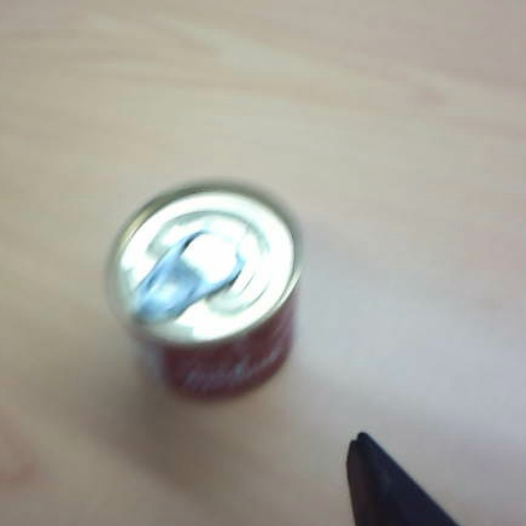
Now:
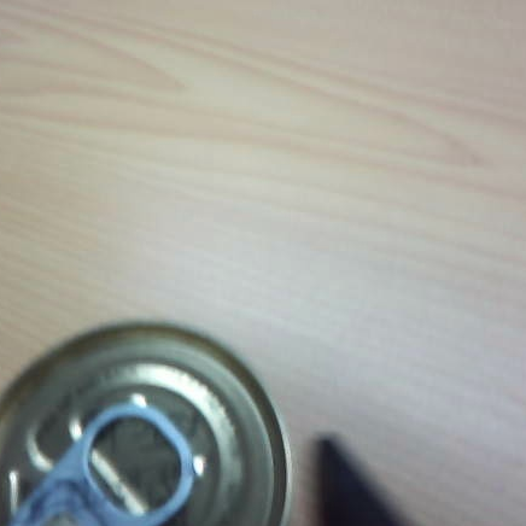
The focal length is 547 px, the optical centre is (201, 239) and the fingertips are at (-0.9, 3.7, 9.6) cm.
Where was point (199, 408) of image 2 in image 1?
[246, 230]
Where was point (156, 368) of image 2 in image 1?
[219, 210]
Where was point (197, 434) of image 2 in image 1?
[244, 243]
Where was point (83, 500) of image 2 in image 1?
[178, 273]
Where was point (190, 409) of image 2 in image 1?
[240, 231]
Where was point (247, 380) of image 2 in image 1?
[275, 217]
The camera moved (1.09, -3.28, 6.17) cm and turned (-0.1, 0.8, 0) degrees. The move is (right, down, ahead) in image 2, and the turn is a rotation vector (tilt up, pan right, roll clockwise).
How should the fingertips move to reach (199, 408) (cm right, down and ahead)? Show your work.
In image 1: (246, 230)
Lens distortion: small
Without the rotation = (246, 230) rotated by (0.1, -0.8, 0) degrees = (238, 229)
Parallax in y = 229 - 408 = -179 px
Pixels from centre = 229 - 239 = -10 px
Depth = (focal length × move down - pixels from centre × move ahead) / parallax = (547 × (-3.28) - (-10) × 6.17) / (-179) = (-1794.16 - (-61.7)) / (-179) = -1732.46 / (-179) = 9.7 cm
Right of the camera = (x - centre x) × depth / focal length = (199 - 201) × 9.7 / 547 = 0.0 cm
Down from the camera = (y - centre y) × depth / focal length = (408 - 239) × 9.7 / 547 = 3.0 cm
Offset = (right, down, depth) - fingertips = (0.0, 3.0, 9.7) - (-0.9, 3.7, 9.6) = (0.9, -0.7, 0.1) cm
Between the fingers? yes
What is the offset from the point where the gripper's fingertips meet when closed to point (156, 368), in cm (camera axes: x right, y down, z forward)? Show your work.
In image 1: (219, 210)
Lens distortion: small
Without the rotation = (219, 210) rotated by (0.1, -0.8, 0) degrees = (211, 209)
Parallax in y = 209 - 368 = -159 px
Pixels from centre = 209 - 239 = -30 px
Depth = (focal length × move down - pixels from centre × move ahead) / parallax = (547 × (-3.28) - (-30) × 6.17) / (-159) = (-1794.16 - (-185.1)) / (-159) = -1609.06 / (-159) = 10.1 cm
Right of the camera = (x - centre x) × depth / focal length = (156 - 201) × 10.1 / 547 = -0.8 cm
Down from the camera = (y - centre y) × depth / focal length = (368 - 239) × 10.1 / 547 = 2.4 cm
Offset = (right, down, depth) - fingertips = (-0.8, 2.4, 10.1) - (-0.9, 3.7, 9.6) = (0.1, -1.3, 0.5) cm
Between the fingers? maybe
